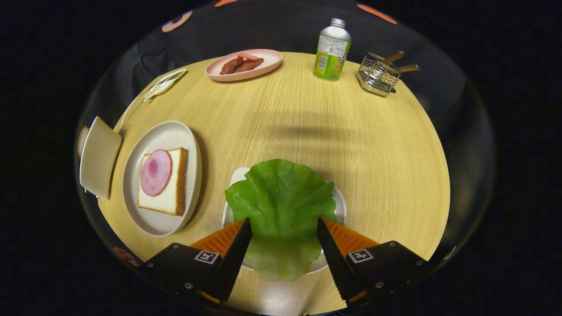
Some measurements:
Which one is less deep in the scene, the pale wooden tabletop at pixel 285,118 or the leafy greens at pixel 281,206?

the leafy greens

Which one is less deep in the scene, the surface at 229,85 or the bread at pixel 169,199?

the bread at pixel 169,199

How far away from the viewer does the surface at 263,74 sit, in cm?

about 26.9 cm

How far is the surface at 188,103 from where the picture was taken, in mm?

about 242 mm

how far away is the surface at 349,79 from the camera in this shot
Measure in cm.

about 26.6 cm

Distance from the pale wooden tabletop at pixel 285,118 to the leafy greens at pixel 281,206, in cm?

about 15.0 cm

